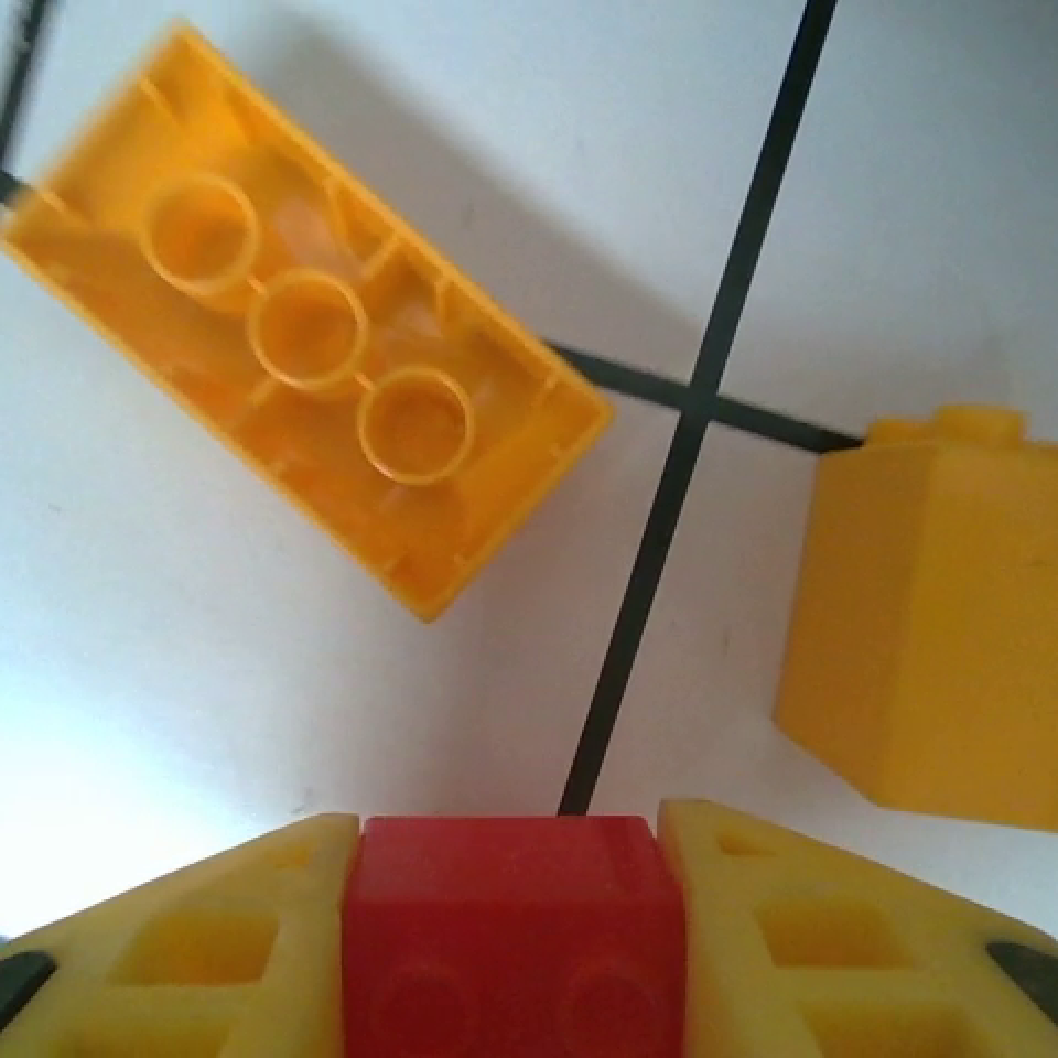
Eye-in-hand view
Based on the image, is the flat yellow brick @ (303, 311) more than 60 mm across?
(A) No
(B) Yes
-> A
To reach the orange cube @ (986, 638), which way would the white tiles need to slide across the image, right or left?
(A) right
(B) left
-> A
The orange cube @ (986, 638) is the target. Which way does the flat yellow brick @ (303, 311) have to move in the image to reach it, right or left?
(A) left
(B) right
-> B
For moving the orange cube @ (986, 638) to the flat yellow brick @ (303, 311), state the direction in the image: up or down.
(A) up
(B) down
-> A
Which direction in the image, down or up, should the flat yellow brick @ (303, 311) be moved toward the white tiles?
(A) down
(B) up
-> A
